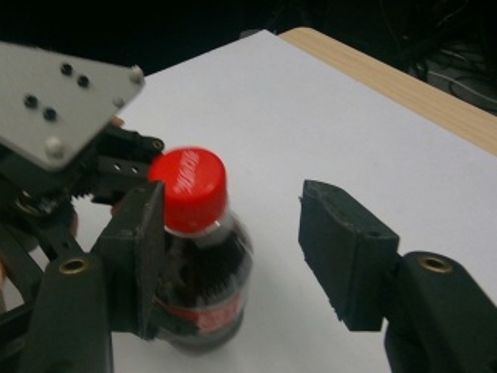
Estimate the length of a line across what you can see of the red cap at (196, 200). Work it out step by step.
True size ~ 3.6 cm
Edges: (178, 148), (207, 230)
Apparent size = sqrt((207 - 178)**2 + (230 - 148)**2) = 87 px
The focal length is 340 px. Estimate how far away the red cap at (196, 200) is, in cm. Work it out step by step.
Depth = focal length * true size / apparent size = 340 * 3.6 / 87 = 14.1 cm
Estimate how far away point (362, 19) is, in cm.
130.9
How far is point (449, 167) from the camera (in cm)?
34.5
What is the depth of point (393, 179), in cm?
34.1
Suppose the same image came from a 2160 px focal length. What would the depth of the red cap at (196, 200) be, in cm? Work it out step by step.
Depth = focal length * true size / apparent size = 2160 * 3.6 / 87 = 89.4 cm
